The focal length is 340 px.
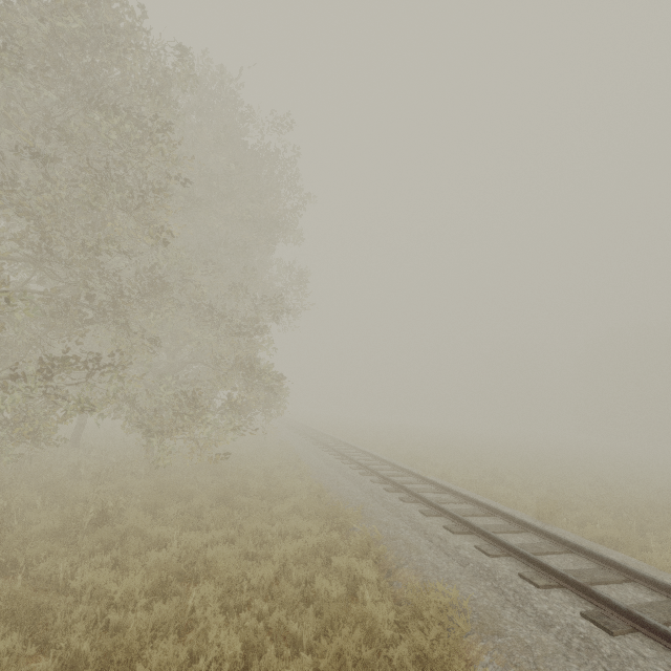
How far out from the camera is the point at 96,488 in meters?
8.49

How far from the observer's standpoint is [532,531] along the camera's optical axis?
7.73 metres

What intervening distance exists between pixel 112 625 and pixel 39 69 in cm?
947

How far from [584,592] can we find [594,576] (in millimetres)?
1041

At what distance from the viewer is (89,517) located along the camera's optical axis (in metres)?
7.00

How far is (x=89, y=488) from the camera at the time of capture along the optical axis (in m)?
8.55

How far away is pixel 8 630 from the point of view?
3.99 m

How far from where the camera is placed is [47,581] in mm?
5238

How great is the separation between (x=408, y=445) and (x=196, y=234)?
66.4ft

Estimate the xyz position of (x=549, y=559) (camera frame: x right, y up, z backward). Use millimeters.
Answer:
(4126, -4308, -6457)

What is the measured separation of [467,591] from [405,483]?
21.2 ft

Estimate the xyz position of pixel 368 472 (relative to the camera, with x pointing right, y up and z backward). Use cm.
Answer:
(127, -526, -1291)

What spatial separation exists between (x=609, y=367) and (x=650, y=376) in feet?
21.7

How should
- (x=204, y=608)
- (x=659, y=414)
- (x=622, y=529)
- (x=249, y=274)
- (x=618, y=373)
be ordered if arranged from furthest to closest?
1. (x=618, y=373)
2. (x=659, y=414)
3. (x=249, y=274)
4. (x=622, y=529)
5. (x=204, y=608)

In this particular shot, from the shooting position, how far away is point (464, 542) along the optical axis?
692cm

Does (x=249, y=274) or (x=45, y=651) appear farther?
(x=249, y=274)

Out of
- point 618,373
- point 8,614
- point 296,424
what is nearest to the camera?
point 8,614

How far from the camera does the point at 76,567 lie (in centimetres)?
592

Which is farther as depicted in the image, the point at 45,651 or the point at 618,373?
the point at 618,373

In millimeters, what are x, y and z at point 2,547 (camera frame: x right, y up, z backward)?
(-5624, -3587, -5668)

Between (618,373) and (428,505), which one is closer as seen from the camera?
(428,505)
